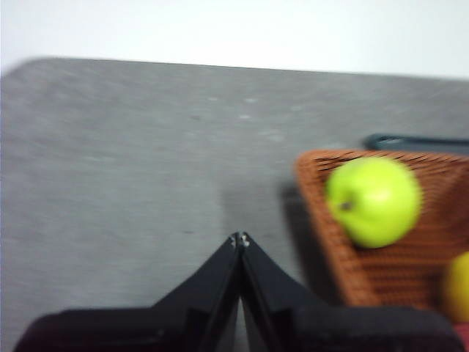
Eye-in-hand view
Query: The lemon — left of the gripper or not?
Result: Nope.
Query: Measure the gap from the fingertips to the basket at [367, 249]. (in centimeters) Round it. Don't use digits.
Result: Nineteen centimetres.
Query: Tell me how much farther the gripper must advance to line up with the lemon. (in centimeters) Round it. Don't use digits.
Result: Seven centimetres.
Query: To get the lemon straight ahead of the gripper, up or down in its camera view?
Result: Down.
